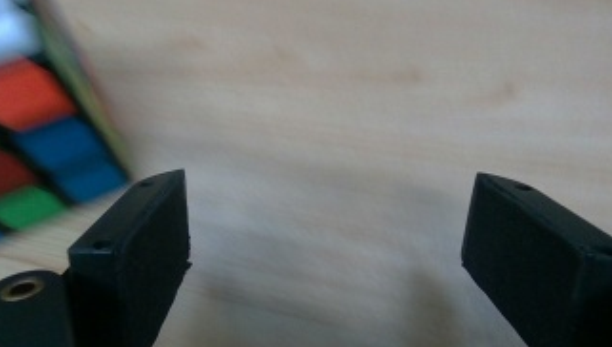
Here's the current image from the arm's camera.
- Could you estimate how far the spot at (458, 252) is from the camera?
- about 4.6 inches
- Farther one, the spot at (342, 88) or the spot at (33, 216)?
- the spot at (342, 88)
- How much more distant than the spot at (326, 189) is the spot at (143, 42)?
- about 1.3 inches
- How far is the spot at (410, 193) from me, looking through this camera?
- about 4.9 inches
